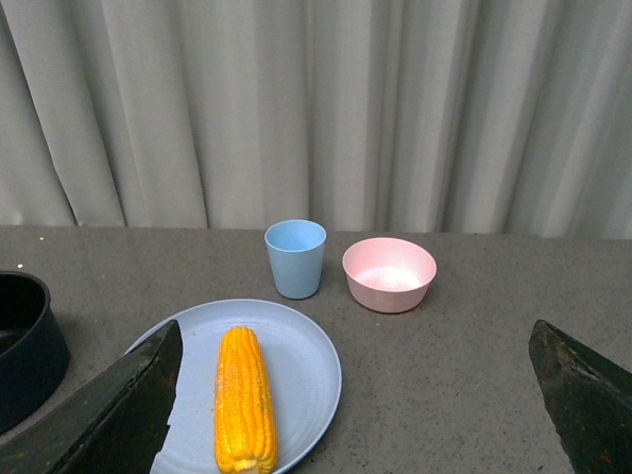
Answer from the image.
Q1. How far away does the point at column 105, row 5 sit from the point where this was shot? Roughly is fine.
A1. 532 mm

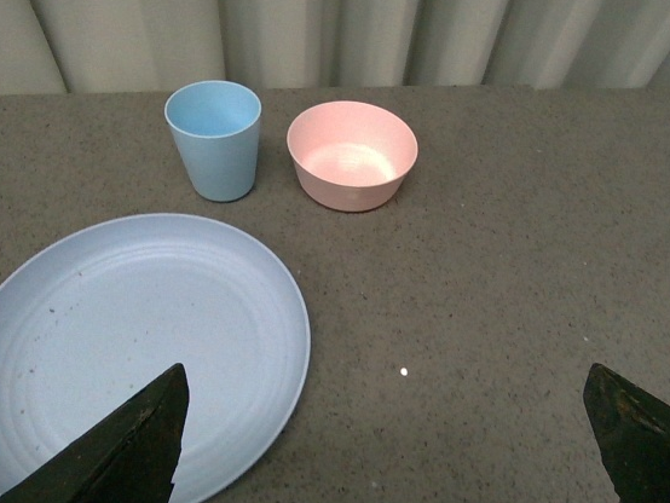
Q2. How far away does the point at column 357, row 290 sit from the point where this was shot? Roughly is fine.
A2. 389 mm

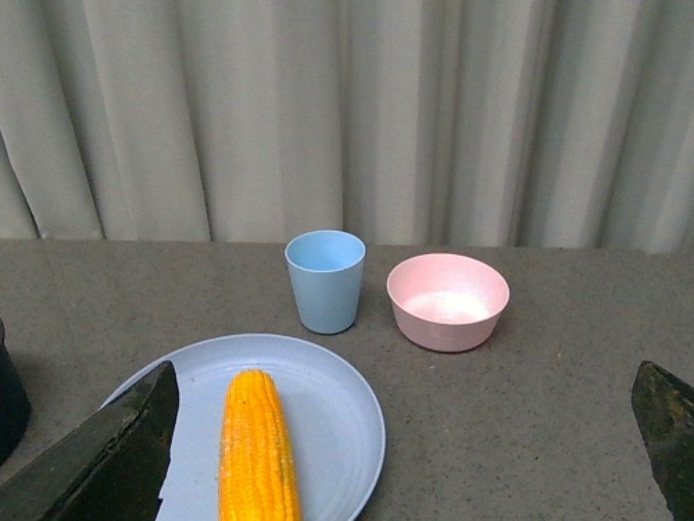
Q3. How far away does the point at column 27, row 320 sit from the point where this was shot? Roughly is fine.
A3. 585 mm

